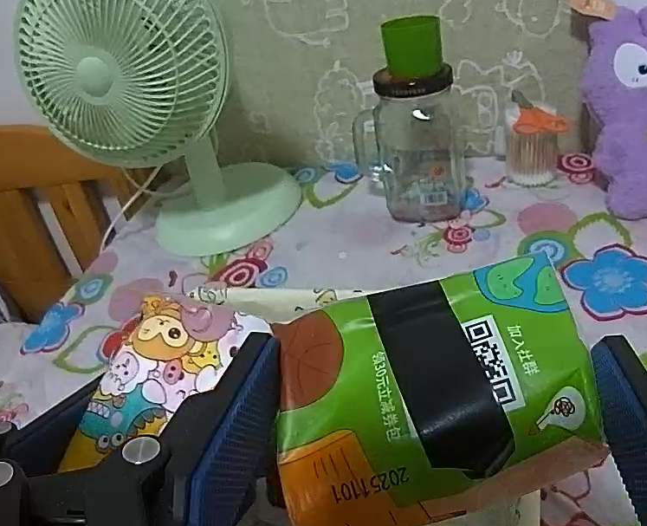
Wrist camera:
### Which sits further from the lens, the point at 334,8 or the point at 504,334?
The point at 334,8 is more distant.

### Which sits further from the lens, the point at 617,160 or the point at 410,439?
The point at 617,160 is more distant.

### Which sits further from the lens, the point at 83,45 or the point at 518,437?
The point at 83,45 is more distant.

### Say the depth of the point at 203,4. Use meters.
I'd say 0.370 m.

